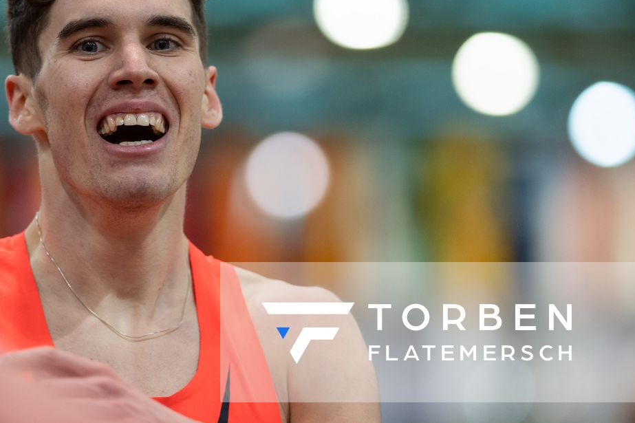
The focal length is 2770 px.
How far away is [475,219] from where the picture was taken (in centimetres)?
1837

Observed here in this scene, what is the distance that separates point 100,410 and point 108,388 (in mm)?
166

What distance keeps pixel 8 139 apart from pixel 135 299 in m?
15.2

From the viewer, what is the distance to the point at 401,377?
1559cm

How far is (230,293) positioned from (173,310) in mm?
216

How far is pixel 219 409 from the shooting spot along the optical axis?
492 centimetres

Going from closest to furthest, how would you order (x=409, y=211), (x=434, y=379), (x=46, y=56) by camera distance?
(x=46, y=56), (x=434, y=379), (x=409, y=211)

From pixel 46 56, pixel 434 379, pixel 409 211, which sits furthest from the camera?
pixel 409 211

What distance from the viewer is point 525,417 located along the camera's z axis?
1701 cm

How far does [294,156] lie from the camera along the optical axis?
21.0m

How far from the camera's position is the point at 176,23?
5.23 meters

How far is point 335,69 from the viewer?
19812mm

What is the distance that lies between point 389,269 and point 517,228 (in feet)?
2.85

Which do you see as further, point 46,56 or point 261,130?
point 261,130

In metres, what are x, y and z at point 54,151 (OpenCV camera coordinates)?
(-0.50, -0.11, 5.24)

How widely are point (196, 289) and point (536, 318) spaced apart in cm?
1103

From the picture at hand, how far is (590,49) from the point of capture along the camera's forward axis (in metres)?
19.3

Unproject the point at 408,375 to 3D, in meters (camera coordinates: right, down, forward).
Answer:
(0.51, 0.93, 15.72)

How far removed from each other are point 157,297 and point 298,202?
597 inches

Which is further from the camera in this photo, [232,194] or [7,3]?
[232,194]

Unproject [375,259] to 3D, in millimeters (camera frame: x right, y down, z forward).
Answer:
(387, 319, 18395)

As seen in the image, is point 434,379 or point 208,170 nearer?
point 434,379

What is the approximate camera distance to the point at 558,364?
16.6 meters
